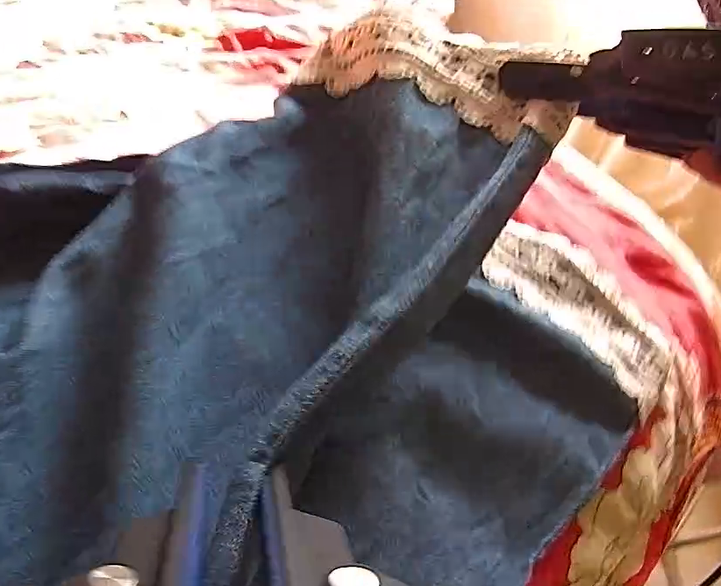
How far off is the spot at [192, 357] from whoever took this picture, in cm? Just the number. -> 13.1
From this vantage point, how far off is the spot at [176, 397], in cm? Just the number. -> 12.3
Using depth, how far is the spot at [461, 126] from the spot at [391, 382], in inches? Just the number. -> 4.3
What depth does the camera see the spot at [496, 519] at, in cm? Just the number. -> 16.2
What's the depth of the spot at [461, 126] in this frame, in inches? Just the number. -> 8.4
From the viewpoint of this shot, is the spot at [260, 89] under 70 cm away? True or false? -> true
